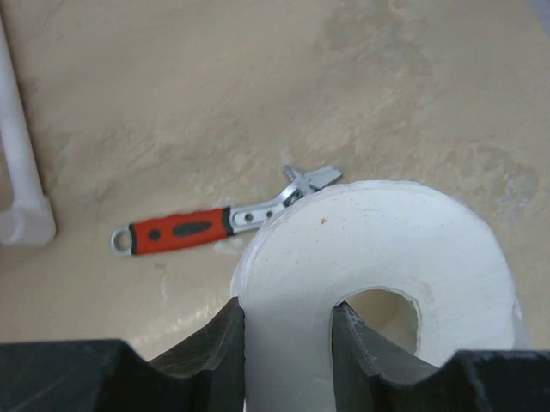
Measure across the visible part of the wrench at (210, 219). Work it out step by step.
Actual size ≈ 24.0 cm
Edge pixels: (117, 254), (340, 171)
Size in the image = √((340 − 117)² + (254 − 171)²) = 238 px
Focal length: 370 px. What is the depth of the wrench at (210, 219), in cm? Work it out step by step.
Distance from the camera = focal length × actual size / size in the image = 370 × 24.0 / 238 = 37.3 cm
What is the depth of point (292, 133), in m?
0.370
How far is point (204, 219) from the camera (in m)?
0.359
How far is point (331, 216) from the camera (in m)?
0.135
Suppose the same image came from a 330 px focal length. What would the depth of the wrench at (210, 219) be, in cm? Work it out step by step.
Distance from the camera = focal length × actual size / size in the image = 330 × 24.0 / 238 = 33.3 cm
